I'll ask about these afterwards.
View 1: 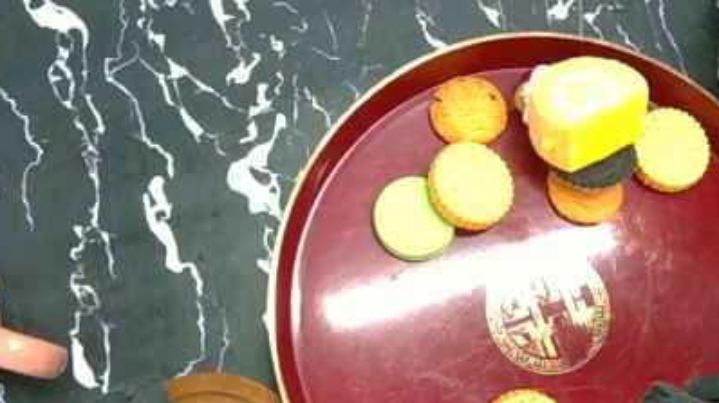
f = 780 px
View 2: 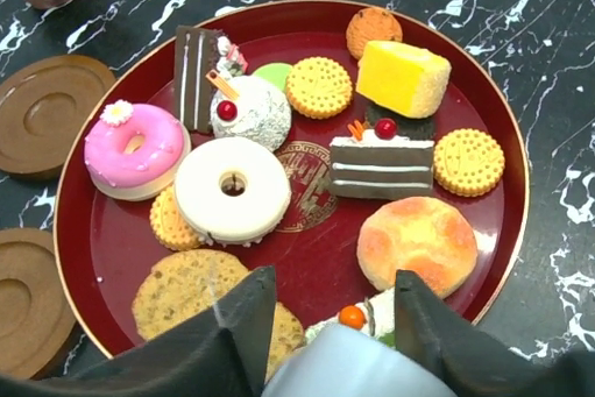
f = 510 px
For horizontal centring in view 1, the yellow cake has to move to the left.
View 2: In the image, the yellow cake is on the right.
